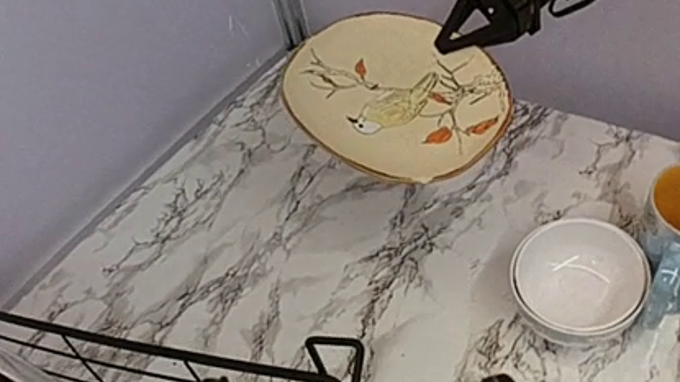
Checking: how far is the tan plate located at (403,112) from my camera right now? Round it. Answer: 48 cm
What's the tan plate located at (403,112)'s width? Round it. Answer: 19 cm
